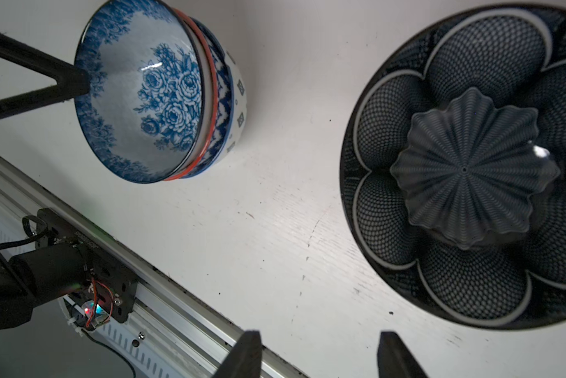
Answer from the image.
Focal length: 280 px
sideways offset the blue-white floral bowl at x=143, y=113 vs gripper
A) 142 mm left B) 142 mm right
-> A)
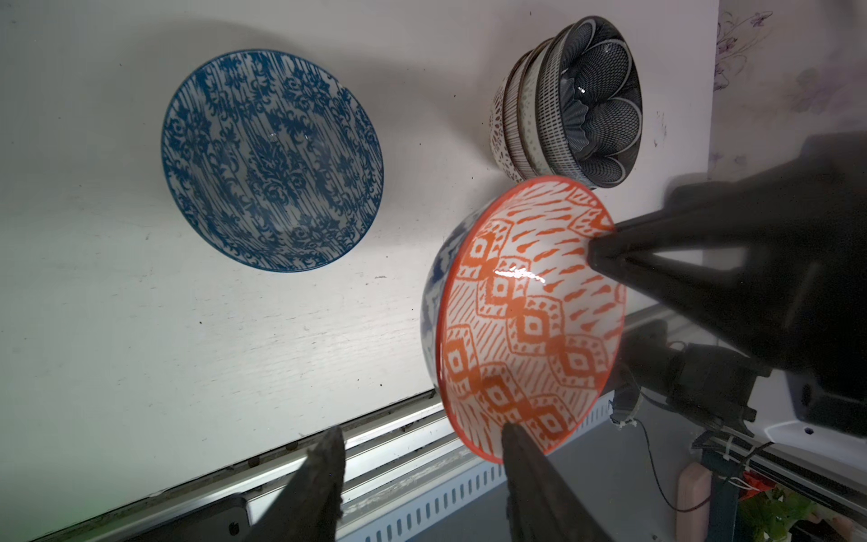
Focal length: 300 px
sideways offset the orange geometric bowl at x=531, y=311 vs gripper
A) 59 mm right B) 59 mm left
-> A)
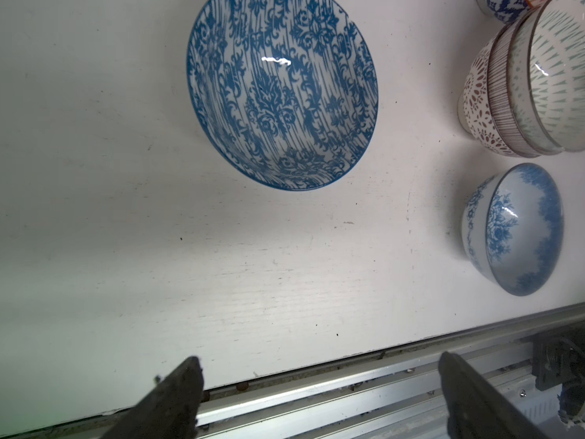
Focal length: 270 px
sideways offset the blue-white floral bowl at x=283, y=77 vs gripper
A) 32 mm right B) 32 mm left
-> B)
